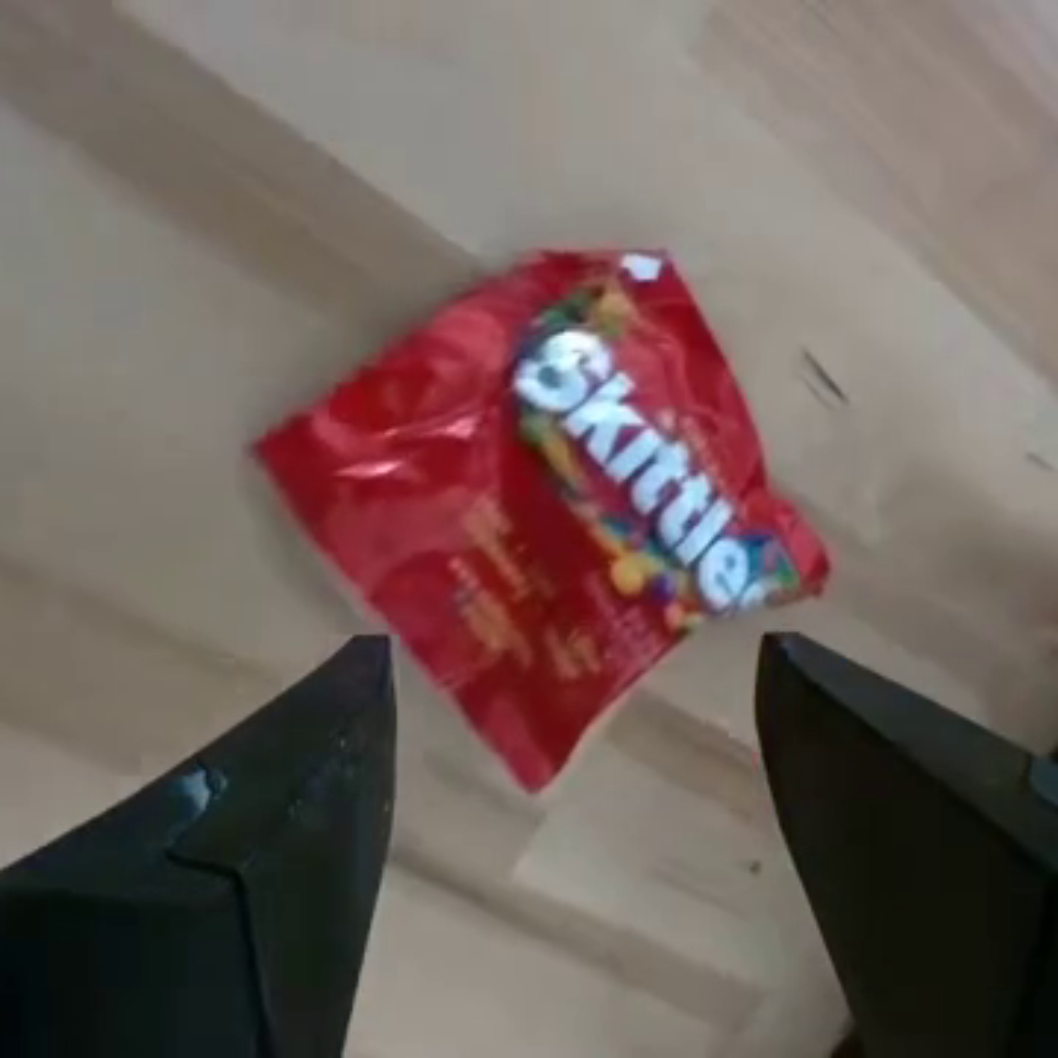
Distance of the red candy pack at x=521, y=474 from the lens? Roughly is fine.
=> 14 centimeters.
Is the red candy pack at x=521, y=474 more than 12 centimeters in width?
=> Nope.
